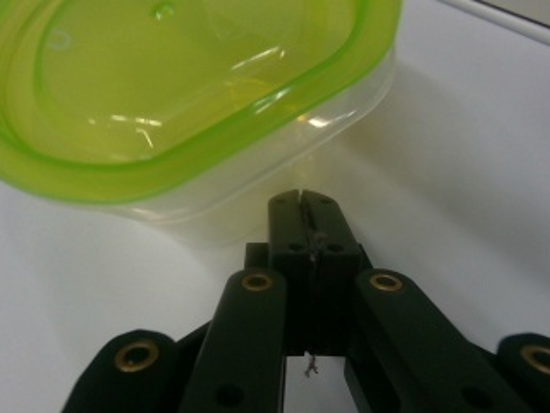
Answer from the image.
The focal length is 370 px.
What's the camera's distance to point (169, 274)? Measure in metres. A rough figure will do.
~0.12 m
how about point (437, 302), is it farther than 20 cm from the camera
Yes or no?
no
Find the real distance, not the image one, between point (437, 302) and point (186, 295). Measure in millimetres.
~74 mm
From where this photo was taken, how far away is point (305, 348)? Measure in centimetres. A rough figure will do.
~8 cm
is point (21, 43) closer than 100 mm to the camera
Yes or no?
no
